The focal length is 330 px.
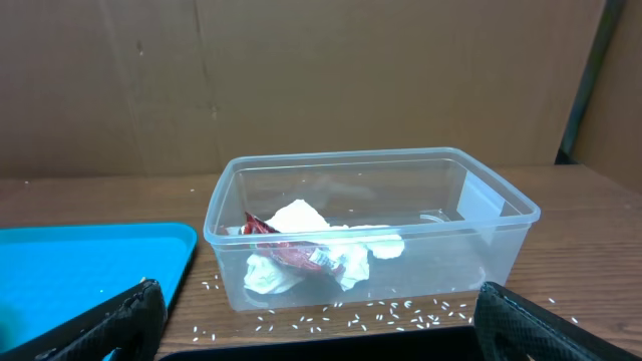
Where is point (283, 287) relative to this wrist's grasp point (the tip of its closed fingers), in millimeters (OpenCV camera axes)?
(-33, 70, 220)

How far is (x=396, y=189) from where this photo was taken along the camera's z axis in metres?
0.471

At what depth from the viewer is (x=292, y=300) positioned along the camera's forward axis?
0.326m

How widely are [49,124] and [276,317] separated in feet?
1.879

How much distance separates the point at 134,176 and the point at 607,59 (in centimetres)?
91.7

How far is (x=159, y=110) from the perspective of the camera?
582mm

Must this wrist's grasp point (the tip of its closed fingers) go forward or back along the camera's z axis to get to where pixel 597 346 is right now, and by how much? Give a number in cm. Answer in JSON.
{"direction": "back", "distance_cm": 3.6}

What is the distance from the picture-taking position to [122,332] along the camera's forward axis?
7.6cm

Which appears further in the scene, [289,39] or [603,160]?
[603,160]

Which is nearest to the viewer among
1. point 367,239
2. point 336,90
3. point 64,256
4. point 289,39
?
point 367,239

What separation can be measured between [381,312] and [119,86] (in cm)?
55.5

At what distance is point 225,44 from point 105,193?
33.5cm

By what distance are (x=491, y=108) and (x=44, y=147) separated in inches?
33.13

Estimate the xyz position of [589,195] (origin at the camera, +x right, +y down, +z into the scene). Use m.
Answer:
(0.457, 0.027, 0.542)

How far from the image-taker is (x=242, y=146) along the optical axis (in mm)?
620

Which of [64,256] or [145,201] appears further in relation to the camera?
[145,201]

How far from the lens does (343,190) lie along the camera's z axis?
1.524 ft

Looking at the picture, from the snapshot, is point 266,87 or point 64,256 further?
point 266,87

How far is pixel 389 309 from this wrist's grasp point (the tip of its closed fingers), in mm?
261

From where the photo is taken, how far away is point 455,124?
0.616 metres

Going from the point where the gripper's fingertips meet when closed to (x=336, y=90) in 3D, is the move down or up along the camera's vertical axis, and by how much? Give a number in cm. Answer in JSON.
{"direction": "up", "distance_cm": 19.2}

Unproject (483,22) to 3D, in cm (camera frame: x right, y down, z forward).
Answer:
(27.4, -26.1, 53.7)

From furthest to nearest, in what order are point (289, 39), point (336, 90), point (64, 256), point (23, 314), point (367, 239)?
point (336, 90), point (289, 39), point (64, 256), point (23, 314), point (367, 239)

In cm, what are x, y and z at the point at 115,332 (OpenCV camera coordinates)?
(-4.6, 3.5, 7.3)

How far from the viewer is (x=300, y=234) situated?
281 mm

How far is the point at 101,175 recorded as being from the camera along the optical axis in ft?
2.086

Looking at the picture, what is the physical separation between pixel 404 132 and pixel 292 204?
0.939 ft
